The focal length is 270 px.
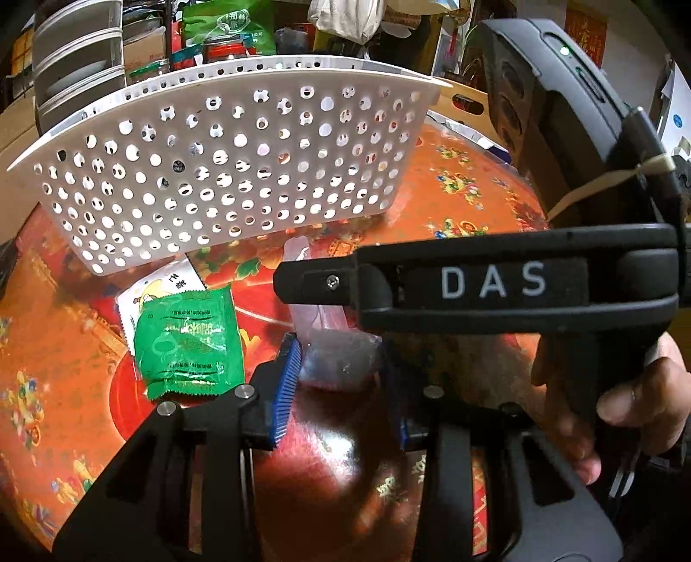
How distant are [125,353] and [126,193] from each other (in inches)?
3.70

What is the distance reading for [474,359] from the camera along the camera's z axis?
140mm

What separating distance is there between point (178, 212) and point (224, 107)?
0.186 ft

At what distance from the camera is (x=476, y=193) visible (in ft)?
0.912

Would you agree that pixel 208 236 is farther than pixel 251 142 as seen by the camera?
Yes

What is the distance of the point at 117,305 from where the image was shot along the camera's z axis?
13.2 centimetres

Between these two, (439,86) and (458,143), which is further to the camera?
(458,143)

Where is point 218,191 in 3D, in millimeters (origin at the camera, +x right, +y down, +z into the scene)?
(-57, -38, 112)

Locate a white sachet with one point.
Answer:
(162,285)

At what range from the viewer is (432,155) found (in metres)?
0.336

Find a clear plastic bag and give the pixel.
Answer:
(335, 355)

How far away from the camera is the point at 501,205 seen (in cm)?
26.7

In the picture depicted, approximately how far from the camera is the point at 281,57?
0.211 m

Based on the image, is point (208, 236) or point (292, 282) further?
point (208, 236)

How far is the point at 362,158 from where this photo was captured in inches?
5.23

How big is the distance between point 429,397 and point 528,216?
11.90 inches

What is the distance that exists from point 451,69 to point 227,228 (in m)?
2.436

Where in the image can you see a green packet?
[188, 344]

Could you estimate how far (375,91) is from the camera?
100 mm

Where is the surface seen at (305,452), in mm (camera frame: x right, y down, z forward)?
(-15, 82, 101)

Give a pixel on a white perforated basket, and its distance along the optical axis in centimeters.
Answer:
(225, 173), 10.6 centimeters
